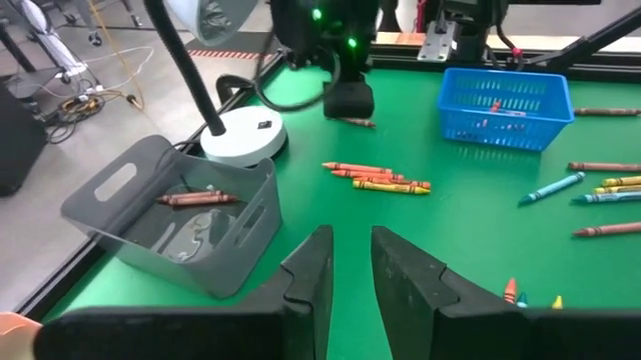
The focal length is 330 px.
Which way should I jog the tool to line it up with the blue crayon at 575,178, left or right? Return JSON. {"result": "right"}
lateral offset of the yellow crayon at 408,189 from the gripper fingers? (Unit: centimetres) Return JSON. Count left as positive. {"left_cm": -9.0}
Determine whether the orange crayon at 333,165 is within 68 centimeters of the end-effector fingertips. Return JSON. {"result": true}
